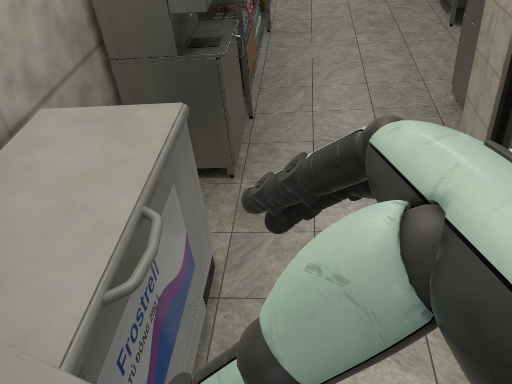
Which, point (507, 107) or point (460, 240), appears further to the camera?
point (507, 107)

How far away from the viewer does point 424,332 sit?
78 millimetres

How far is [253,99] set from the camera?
3.50 m

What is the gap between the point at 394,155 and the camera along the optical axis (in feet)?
0.32

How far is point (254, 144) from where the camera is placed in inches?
117.20

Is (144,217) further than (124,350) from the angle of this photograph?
Yes

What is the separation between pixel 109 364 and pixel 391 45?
383.6cm

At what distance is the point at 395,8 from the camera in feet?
16.07

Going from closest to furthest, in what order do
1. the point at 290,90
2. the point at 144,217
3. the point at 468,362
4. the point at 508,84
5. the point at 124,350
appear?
the point at 468,362 < the point at 124,350 < the point at 144,217 < the point at 508,84 < the point at 290,90

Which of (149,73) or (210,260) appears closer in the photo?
(210,260)

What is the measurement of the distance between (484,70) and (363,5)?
121.43 inches

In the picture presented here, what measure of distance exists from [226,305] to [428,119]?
6.287ft

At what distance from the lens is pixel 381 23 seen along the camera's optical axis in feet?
14.99

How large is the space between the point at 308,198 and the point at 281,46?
14.460 ft

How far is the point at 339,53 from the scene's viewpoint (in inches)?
159.72

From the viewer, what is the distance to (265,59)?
4114 mm

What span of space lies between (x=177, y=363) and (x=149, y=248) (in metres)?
0.62

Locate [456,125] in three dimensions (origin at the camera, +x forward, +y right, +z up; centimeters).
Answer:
(292.4, 128.9, 42.7)

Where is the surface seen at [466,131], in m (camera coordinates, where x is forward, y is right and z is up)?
(2.666, 1.233, 0.354)

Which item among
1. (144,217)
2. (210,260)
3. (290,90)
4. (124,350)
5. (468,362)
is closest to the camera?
(468,362)

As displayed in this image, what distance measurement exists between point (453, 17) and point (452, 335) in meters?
4.86

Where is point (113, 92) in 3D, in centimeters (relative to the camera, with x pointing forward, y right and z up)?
(243.3, -76.2, 53.2)

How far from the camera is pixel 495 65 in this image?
7.292ft
